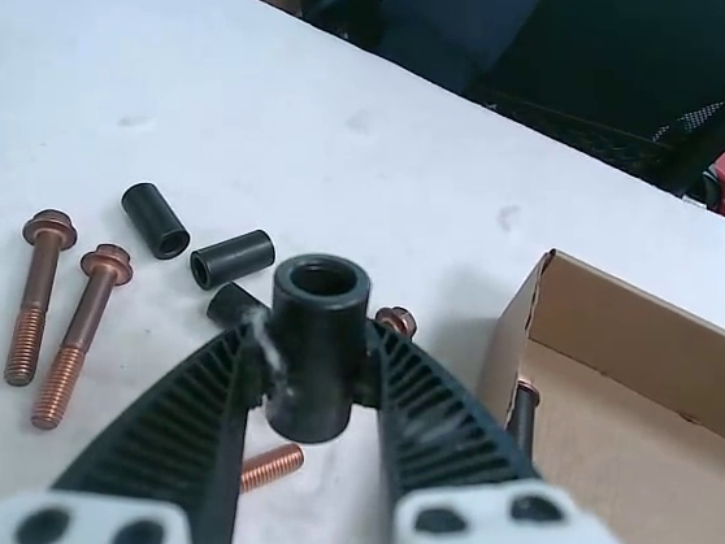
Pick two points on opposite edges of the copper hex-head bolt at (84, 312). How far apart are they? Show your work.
Real span ~ 7.1 cm
Edges: (31, 421), (117, 246)
Span in the image = sqrt((117 - 31)**2 + (421 - 246)**2) = 195 px
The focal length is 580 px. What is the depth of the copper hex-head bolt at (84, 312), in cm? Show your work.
Distance = focal length * real span / span in the image = 580 * 7.1 / 195 = 21.1 cm
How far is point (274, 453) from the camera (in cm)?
20.3
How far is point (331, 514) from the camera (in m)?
0.20
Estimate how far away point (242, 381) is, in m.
0.11
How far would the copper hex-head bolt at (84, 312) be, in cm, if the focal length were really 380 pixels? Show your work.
Distance = focal length * real span / span in the image = 380 * 7.1 / 195 = 13.8 cm
